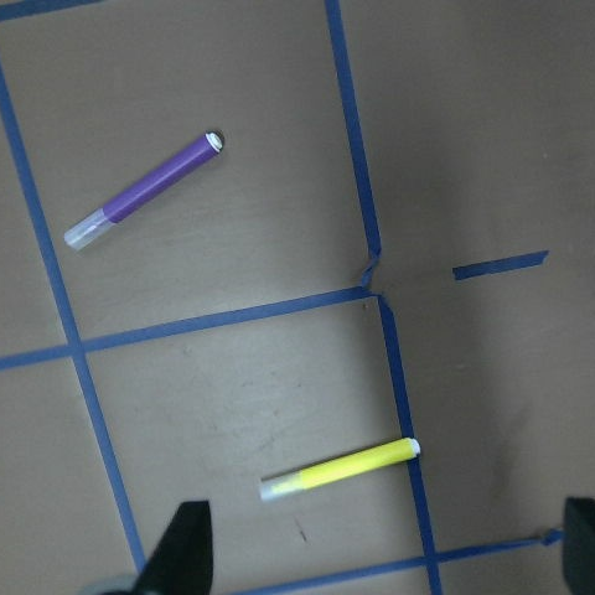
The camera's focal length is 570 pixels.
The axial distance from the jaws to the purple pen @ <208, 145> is 26 cm.
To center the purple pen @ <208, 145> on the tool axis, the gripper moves 11 cm to the left and 14 cm up.
